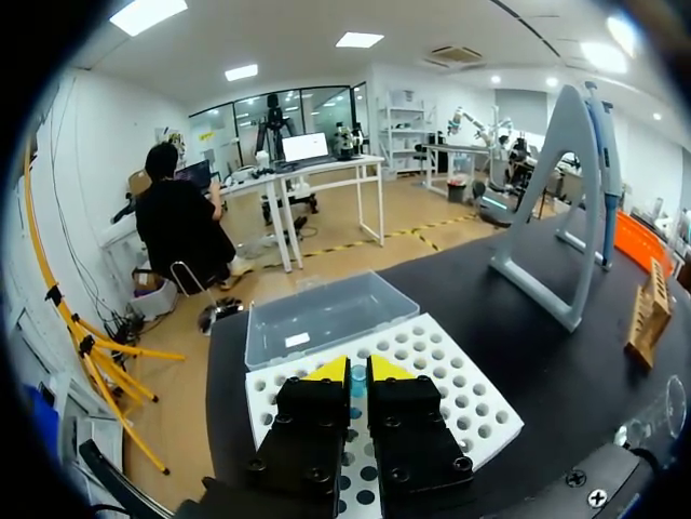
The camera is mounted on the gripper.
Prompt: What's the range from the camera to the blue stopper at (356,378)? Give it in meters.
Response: 0.11 meters from the camera.

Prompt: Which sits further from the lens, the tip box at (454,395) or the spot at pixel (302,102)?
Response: Looks like the spot at pixel (302,102).

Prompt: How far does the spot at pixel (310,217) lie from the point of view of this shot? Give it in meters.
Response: It's about 2.68 meters away.

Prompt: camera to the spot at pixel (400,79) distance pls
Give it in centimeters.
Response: The camera is 341 centimeters from the spot at pixel (400,79).

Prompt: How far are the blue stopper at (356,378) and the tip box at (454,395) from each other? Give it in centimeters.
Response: About 5 centimeters.

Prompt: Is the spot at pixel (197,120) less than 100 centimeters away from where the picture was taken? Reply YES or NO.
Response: NO

